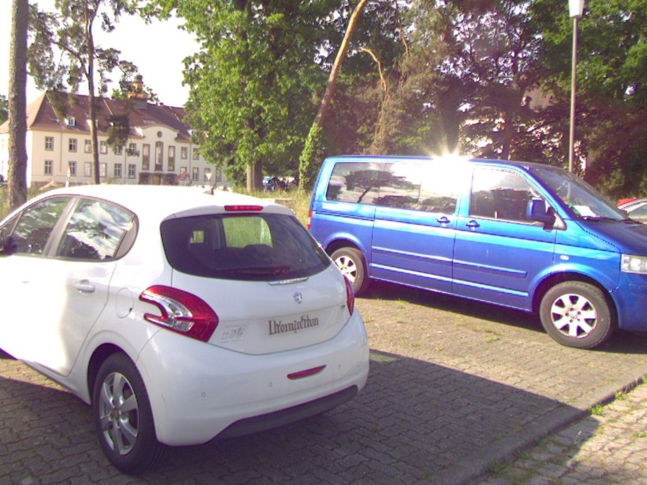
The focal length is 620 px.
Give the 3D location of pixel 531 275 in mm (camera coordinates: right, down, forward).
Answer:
(2214, 322, 7275)

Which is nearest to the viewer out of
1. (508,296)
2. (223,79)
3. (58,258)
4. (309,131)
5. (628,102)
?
(58,258)

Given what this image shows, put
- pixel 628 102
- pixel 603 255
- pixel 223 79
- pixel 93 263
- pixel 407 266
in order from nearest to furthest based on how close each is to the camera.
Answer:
pixel 93 263 → pixel 603 255 → pixel 407 266 → pixel 223 79 → pixel 628 102

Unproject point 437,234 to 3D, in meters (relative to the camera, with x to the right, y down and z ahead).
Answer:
(1.36, -0.11, 7.96)

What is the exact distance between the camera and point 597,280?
7.24 metres

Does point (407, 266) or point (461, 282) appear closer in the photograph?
point (461, 282)

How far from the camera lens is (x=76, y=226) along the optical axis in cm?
379

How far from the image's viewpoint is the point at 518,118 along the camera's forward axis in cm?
4807

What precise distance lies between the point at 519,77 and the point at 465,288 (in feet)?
140

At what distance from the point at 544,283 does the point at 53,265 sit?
17.4ft

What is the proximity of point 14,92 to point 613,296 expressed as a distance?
13.4 metres

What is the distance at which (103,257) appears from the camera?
3499 millimetres

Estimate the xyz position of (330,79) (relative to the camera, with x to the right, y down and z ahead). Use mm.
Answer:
(353, -9356, 36589)

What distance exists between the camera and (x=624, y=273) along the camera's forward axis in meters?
6.79

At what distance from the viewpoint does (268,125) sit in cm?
3920

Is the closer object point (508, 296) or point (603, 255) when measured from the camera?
point (603, 255)

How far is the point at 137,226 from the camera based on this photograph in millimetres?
3456

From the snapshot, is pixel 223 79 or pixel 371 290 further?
pixel 223 79

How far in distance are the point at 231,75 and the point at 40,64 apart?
1891 centimetres

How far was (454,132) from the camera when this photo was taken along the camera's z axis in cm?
4570

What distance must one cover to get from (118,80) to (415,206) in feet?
148

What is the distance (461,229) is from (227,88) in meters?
33.7

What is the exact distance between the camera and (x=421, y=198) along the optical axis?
8.01 meters
